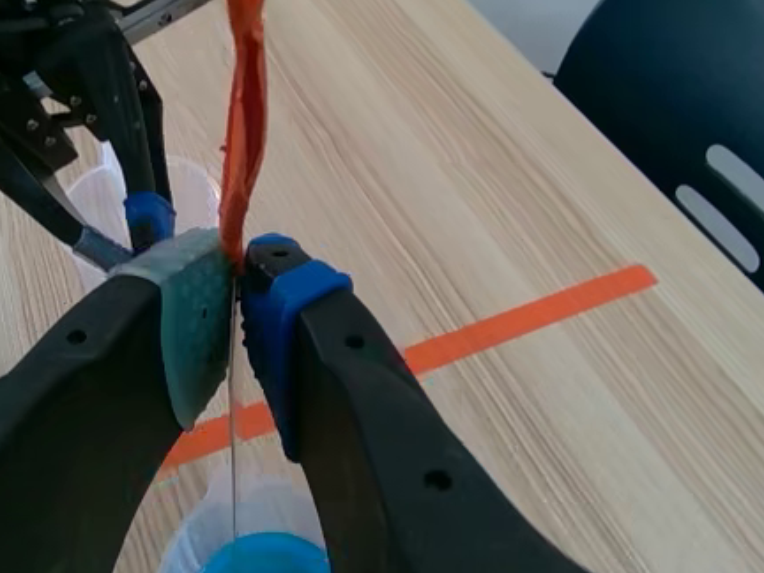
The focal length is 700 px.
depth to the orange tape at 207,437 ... 16 inches
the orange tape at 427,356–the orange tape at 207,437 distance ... 6 inches
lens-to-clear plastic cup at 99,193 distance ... 17 inches
